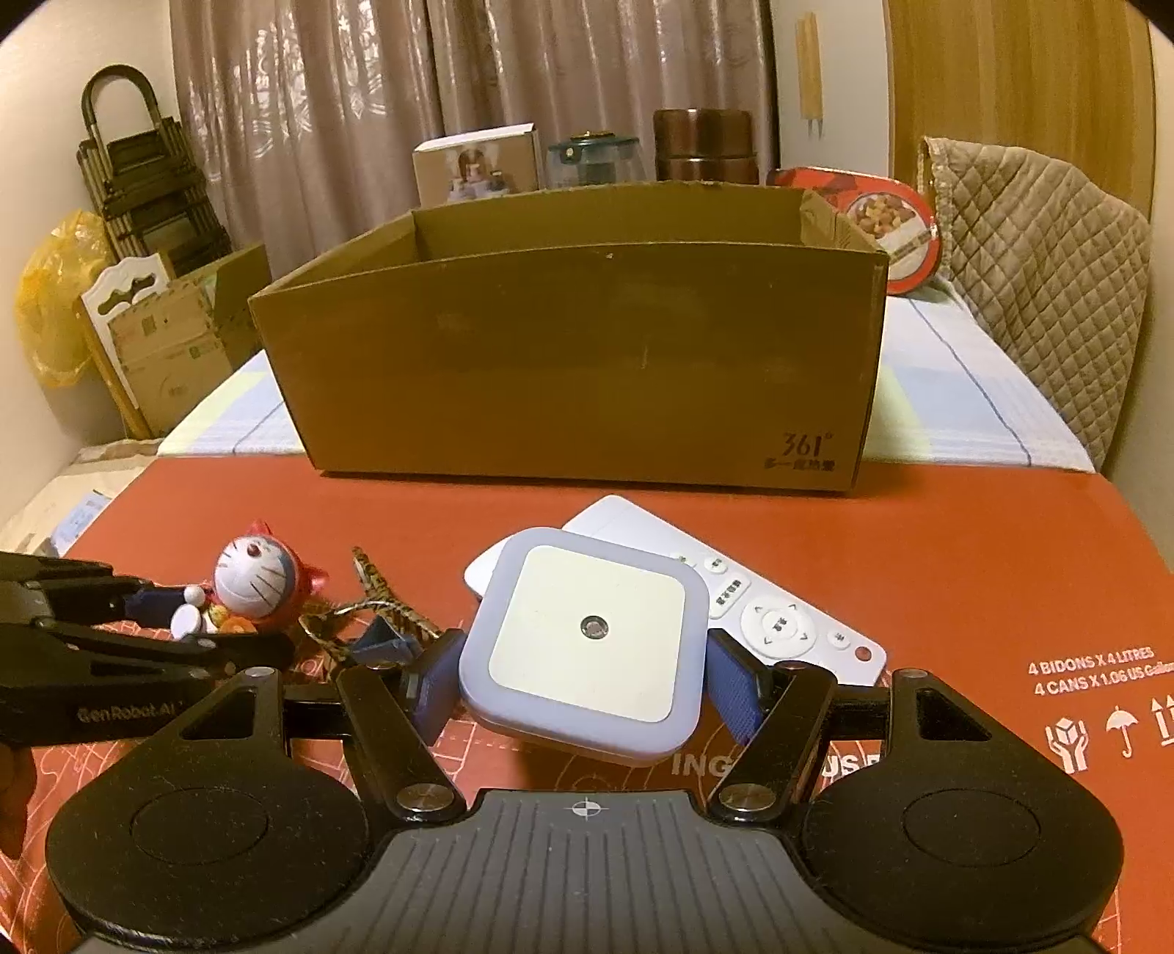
Operator: Could you estimate how far the white remote is from the camera? Round it. Write numbers in words.
Robot: eight inches
Operator: Could you estimate how far the square night light is from the camera? Round it. Write numbers in words.
Robot: five inches
Operator: Could you estimate how far the cardboard box is from the camera? Round it. Write numbers in words.
Robot: ten inches
Operator: Across, is the square night light bigger than 5 inches?
Robot: no
Operator: What's the spatial distance between the white remote at (x=771, y=616) and the cardboard box at (x=573, y=352)? Round it. Write numbers in words.
Robot: six inches
